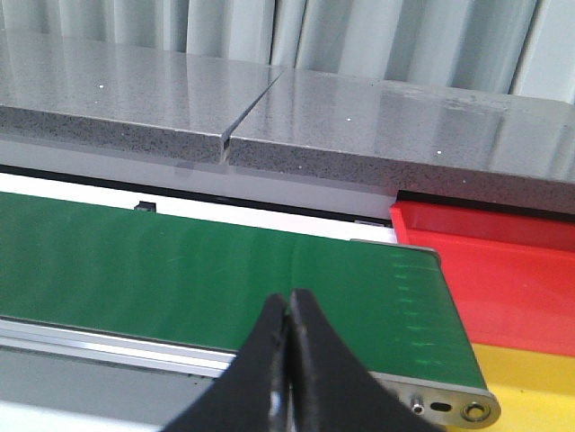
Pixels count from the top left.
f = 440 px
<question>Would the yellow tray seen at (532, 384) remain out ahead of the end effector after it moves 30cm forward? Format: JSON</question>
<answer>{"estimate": false}</answer>
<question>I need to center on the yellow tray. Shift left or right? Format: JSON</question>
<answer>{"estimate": "right"}</answer>
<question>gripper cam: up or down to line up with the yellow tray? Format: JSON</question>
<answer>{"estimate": "down"}</answer>
